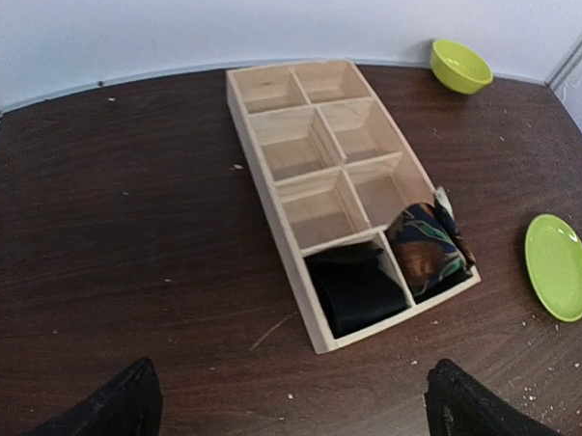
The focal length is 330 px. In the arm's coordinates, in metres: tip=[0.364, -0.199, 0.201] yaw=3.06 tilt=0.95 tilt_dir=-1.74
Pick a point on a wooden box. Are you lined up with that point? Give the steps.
Wooden box: at (337, 171)
Spot straight below the gripper: (266, 383)
Offset right in the picture ~ 0.058 m
Offset up in the picture ~ 0.193 m
Picture right, in the arm's axes = (cos(yaw), sin(yaw)) = (cos(3.06), sin(3.06)) = (-0.997, 0.082)
Picture up, in the arm's axes = (-sin(yaw), cos(yaw)) = (-0.082, -0.997)
Move = offset right * picture right + offset up * picture up = 0.058 * (-0.997, 0.082) + 0.193 * (-0.082, -0.997) = (-0.074, -0.188) m
Target = tip + move = (0.364, -0.199) + (-0.074, -0.188) = (0.290, -0.387) m
Length of the move = sqrt((-0.074)**2 + (-0.188)**2) = 0.202 m
Lined up (within 0.02 m)? 0.202 >= 0.02, so no
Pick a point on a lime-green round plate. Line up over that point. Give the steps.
Lime-green round plate: at (556, 257)
Spot straight below the gripper: (266, 383)
Offset right in the picture ~ 0.390 m
Offset up in the picture ~ 0.125 m
Picture right, in the arm's axes = (cos(yaw), sin(yaw)) = (cos(3.06), sin(3.06)) = (-0.997, 0.082)
Picture up, in the arm's axes = (-sin(yaw), cos(yaw)) = (-0.082, -0.997)
Move = offset right * picture right + offset up * picture up = 0.390 * (-0.997, 0.082) + 0.125 * (-0.082, -0.997) = (-0.399, -0.093) m
Target = tip + move = (0.364, -0.199) + (-0.399, -0.093) = (-0.035, -0.292) m
Length of the move = sqrt((-0.399)**2 + (-0.093)**2) = 0.410 m
Already lined up (within 0.02 m)? 0.410 >= 0.02, so no
